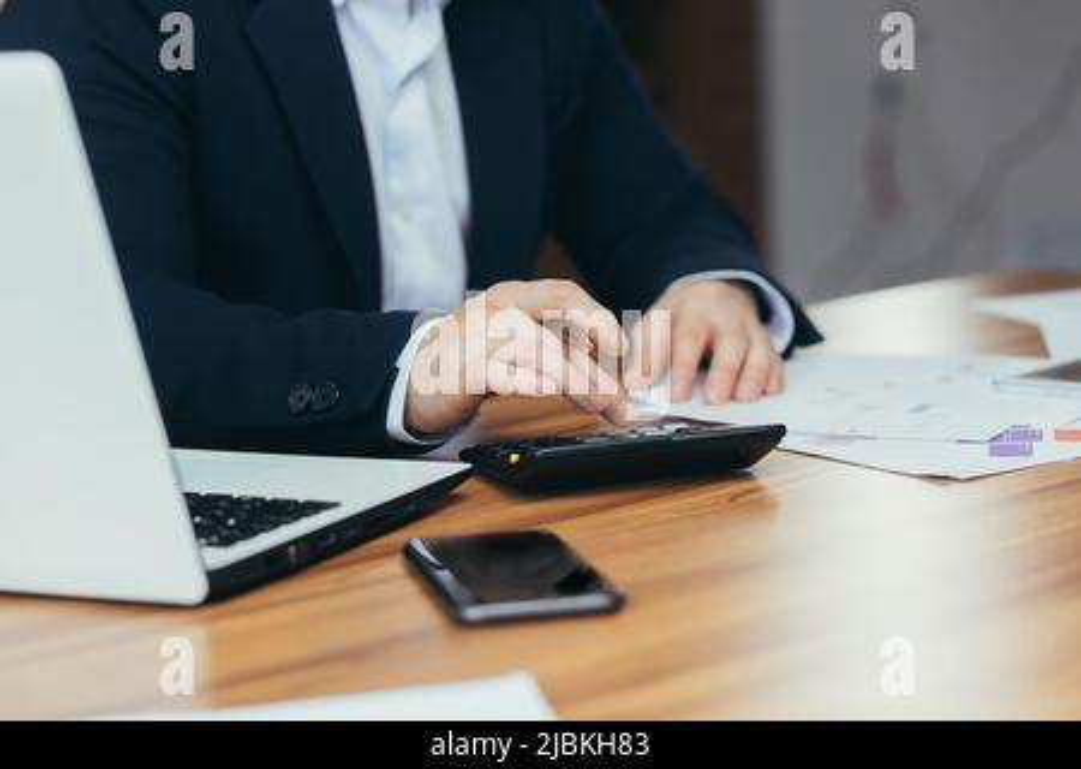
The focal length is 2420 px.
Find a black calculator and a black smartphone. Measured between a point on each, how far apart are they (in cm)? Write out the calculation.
Black calculator: pixel (623, 455), depth: about 144.4 cm
Black smartphone: pixel (510, 577), depth: about 124.6 cm
Offset across the image: about 8.7 cm
Depth offset = 144.4 - 124.6 = 19.8 cm
Total distance = sqrt(offset across the image^2 + depth offset^2) = sqrt(8.7^2 + 19.8^2) = 21.6 cm
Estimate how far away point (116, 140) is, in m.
1.80
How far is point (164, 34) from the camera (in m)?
1.87
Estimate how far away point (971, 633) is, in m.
1.19
